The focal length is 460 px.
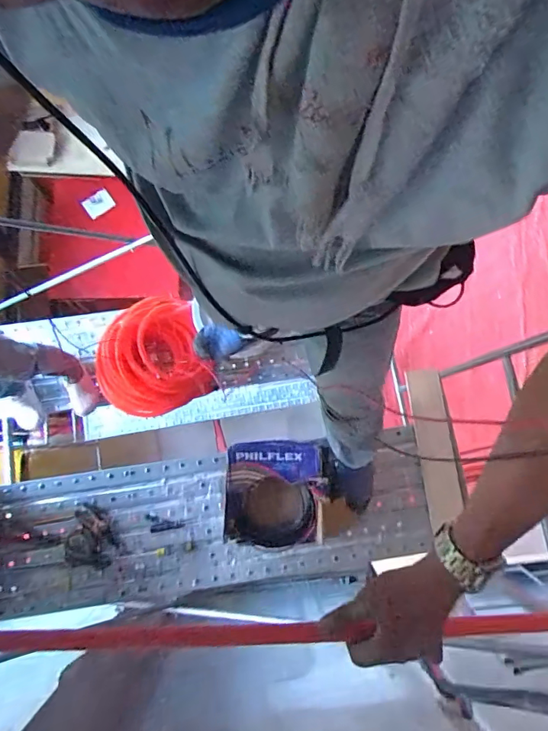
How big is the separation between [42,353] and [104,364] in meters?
0.222

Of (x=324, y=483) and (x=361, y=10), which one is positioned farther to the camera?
(x=324, y=483)

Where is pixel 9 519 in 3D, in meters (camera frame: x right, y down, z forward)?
(-0.916, 0.533, 1.581)

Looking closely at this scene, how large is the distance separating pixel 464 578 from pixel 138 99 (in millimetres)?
451

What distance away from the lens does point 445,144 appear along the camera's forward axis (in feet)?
0.648

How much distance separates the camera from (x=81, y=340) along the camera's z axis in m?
1.946

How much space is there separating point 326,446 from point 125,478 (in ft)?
2.056

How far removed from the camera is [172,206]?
383mm

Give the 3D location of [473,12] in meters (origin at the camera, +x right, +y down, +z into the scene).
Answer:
(0.065, -0.115, 0.148)

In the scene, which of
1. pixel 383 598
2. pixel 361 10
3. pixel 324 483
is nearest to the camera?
pixel 361 10

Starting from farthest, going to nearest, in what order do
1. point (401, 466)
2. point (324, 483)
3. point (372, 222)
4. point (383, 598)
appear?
point (401, 466), point (324, 483), point (383, 598), point (372, 222)

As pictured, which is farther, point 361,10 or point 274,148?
point 274,148

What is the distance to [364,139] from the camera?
0.202 m

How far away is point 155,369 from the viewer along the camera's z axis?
1689mm

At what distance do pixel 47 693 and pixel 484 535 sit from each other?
208.2 centimetres

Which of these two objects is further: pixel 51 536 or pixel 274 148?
pixel 51 536

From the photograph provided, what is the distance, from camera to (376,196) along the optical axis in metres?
0.234

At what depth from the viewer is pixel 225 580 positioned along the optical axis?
136.2cm

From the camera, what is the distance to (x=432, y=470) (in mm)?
1391

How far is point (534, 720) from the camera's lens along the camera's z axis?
2.042 m

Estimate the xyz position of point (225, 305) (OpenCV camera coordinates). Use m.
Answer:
(-0.050, -0.061, 0.471)

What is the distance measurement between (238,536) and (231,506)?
7.9 cm

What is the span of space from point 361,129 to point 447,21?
0.050 meters
